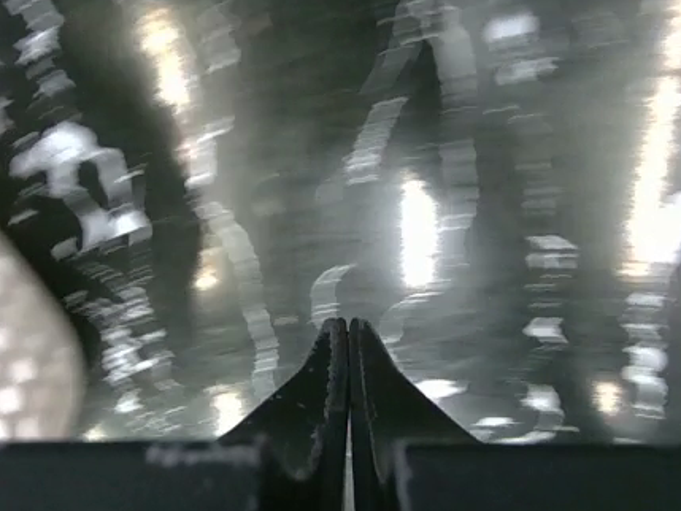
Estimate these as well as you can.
viewer distance to point [370, 3]: 164 millimeters
depth at point [264, 235]: 202 millimeters
sensor-to-point [402, 270] distance: 207 millimeters
point [599, 208] depth value: 192 millimeters
point [402, 270] / point [599, 208] distance: 65 millimeters
point [635, 162]-point [462, 487] closer to camera: point [462, 487]
